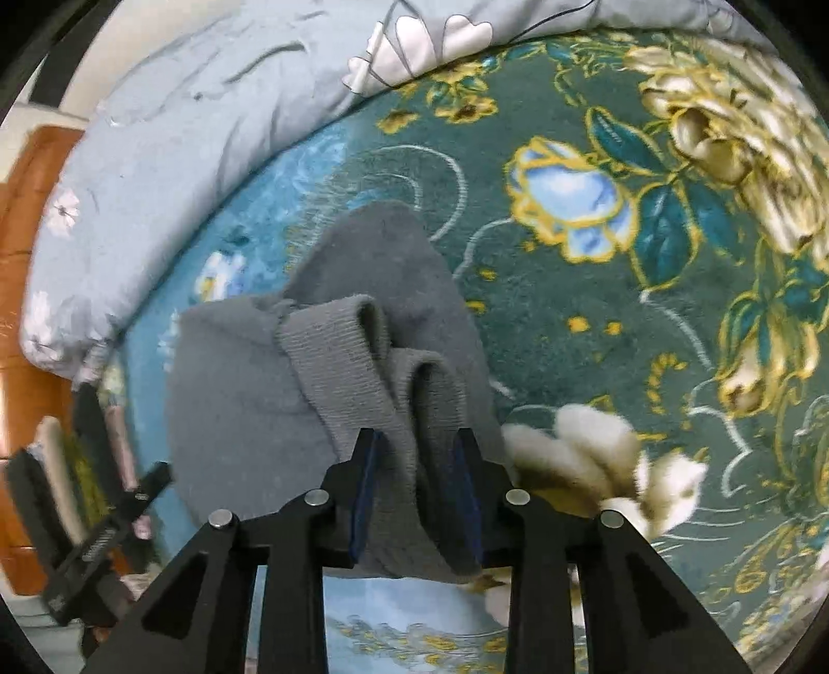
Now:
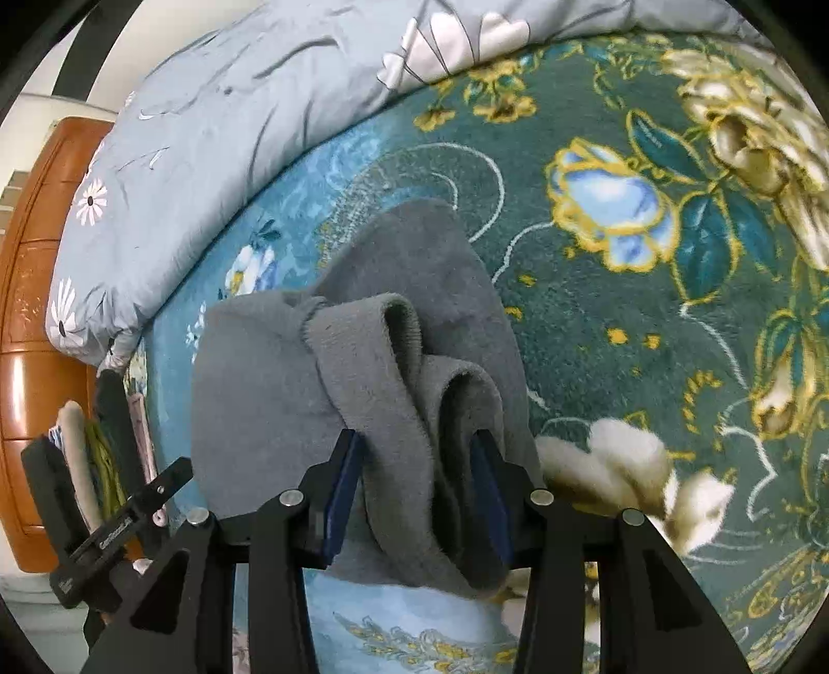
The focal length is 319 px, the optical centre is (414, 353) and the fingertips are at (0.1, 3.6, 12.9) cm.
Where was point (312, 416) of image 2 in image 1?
[290, 415]
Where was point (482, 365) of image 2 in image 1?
[445, 357]
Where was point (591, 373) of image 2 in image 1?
[553, 361]
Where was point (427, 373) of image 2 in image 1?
[393, 367]
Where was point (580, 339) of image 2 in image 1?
[541, 329]
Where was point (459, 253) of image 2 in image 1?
[421, 252]
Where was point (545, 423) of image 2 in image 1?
[510, 411]
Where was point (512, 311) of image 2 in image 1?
[473, 305]
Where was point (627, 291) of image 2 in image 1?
[587, 281]
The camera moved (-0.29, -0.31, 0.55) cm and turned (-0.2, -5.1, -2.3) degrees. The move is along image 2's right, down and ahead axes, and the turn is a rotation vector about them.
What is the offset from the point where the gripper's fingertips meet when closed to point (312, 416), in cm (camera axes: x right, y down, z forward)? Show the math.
In image 1: (290, 415)
Lens distortion: too large to triangulate
Estimated depth ≈ 13.2 cm
Right of the camera ≈ -4.4 cm
Down from the camera ≈ 2.7 cm
From the fingertips = (right, down, depth) - fingertips = (-4.4, 2.7, 13.2) - (0.1, 3.6, 12.9) = (-4.5, -0.9, 0.3) cm
Between the fingers? maybe
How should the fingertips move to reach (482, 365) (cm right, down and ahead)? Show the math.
In image 1: (445, 357)
Lens distortion: small
Without the rotation = (445, 357) rotated by (0.2, 5.1, 2.3) degrees = (474, 358)
Parallax in x = 474 - 482 = -8 px, too small to triangulate
Estimated depth ≈ 12.7 cm
Right of the camera = (x - centre x) × depth / focal length = (482 - 414) × 12.7 / 319 = 2.7 cm
Down from the camera = (y - centre y) × depth / focal length = (365 - 353) × 12.7 / 319 = 0.5 cm
From the fingertips = (right, down, depth) - fingertips = (2.7, 0.5, 12.7) - (0.1, 3.6, 12.9) = (2.6, -3.1, -0.2) cm
Between the fingers? no
